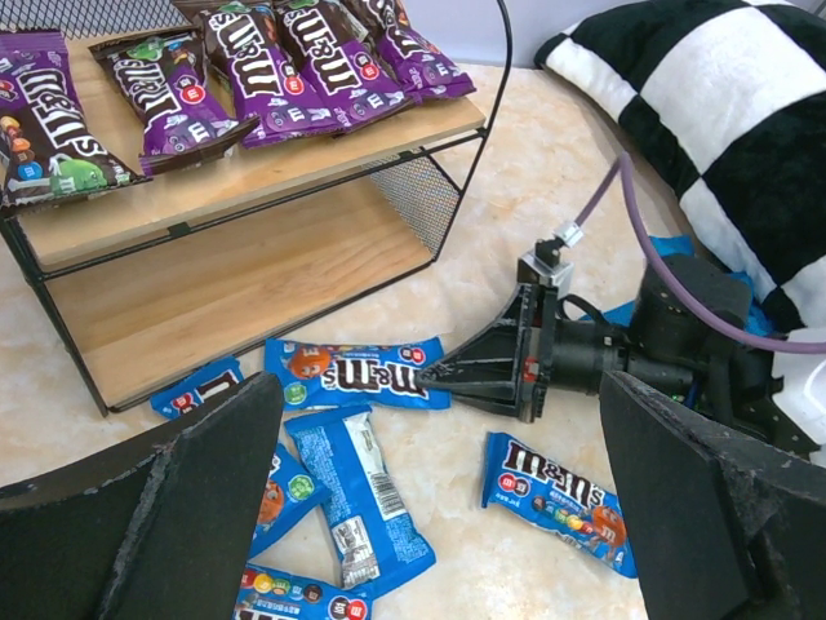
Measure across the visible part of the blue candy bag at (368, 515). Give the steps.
Real size ~ 12.5 cm
Opposite edges: (331, 410), (394, 587)
Apparent size = sqrt((394 - 331)**2 + (587 - 410)**2) = 188 px
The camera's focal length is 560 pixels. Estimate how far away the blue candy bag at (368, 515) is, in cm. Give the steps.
Depth = focal length * real size / apparent size = 560 * 12.5 / 188 = 37.2 cm
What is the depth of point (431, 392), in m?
0.438
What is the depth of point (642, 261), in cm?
61.1
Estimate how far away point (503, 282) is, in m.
0.543
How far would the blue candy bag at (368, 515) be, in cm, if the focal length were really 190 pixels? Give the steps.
Depth = focal length * real size / apparent size = 190 * 12.5 / 188 = 12.6 cm
